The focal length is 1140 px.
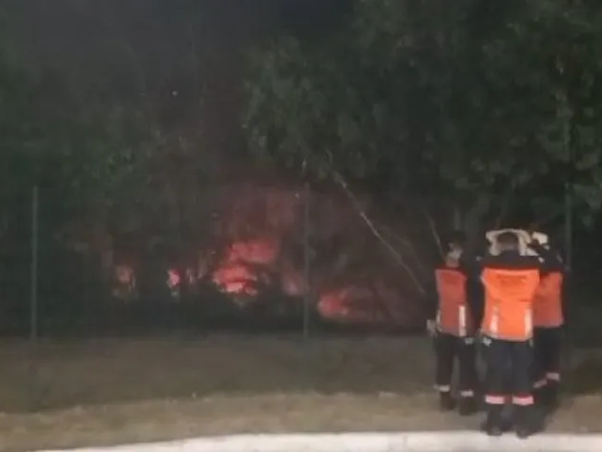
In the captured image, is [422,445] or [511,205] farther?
[511,205]

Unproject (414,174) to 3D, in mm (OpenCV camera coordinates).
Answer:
(1376, -622, 13864)

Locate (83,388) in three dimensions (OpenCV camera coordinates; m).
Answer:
(-1.98, 1.47, 10.44)

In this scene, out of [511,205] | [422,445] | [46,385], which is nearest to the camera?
[422,445]

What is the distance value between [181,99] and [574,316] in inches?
269

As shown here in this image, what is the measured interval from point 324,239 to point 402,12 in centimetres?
286

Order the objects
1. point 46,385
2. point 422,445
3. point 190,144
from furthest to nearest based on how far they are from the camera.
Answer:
1. point 190,144
2. point 46,385
3. point 422,445

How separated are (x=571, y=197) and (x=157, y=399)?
513 cm

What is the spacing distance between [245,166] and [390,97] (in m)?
2.79

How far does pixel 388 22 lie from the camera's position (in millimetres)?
12779

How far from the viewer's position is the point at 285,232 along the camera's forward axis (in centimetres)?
1366

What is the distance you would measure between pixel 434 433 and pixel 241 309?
19.4 ft

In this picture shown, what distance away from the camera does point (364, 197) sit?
1409 centimetres

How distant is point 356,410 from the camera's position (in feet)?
29.8

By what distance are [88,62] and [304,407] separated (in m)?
9.18

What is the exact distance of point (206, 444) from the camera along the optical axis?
7.68 metres

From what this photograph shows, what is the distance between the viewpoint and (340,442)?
7766mm

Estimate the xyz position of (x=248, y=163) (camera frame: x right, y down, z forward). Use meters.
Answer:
(-0.69, -0.82, 15.05)

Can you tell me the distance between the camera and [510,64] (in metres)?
11.5

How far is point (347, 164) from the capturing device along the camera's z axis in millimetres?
13663

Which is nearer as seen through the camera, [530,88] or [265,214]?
[530,88]

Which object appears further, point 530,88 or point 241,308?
point 241,308

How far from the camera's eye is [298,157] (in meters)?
13.8
